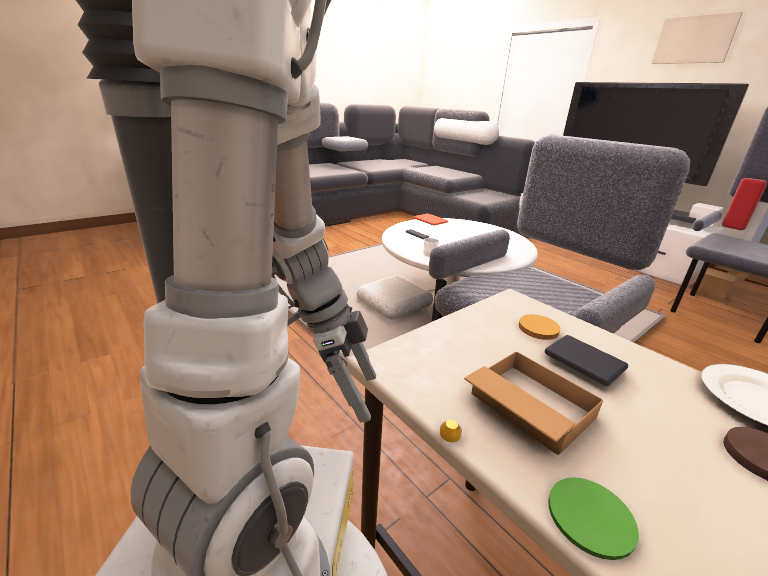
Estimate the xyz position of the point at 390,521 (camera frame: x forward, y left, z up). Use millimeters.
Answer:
(1341, -23, -812)

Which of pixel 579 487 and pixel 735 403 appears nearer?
pixel 579 487

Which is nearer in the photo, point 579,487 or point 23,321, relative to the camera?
point 579,487

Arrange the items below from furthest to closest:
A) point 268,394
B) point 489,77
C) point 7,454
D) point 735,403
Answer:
point 489,77
point 7,454
point 735,403
point 268,394

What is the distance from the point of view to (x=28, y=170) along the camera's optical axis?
3.442 m

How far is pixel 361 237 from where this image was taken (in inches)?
156.92

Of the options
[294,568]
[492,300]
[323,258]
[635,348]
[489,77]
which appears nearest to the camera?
[294,568]

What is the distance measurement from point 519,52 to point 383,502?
5027 millimetres

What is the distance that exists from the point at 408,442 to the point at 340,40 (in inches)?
193.34

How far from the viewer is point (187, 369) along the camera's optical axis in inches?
8.38

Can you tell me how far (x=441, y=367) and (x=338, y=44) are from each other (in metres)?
5.142

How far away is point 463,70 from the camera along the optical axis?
17.023ft

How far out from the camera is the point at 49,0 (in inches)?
123.87

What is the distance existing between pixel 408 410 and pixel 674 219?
3.589 meters

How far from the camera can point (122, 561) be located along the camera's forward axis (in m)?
0.376

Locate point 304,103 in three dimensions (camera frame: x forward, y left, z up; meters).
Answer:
(0.304, 0.063, 0.145)

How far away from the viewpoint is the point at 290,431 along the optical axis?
1675mm

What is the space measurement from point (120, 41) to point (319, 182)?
3856 millimetres

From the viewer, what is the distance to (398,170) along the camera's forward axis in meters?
4.630

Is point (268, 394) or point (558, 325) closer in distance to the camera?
point (268, 394)

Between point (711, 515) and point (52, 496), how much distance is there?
1.876 metres

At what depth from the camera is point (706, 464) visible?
616mm

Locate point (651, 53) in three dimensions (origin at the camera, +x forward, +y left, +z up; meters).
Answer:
(3.604, -2.498, 2.189)
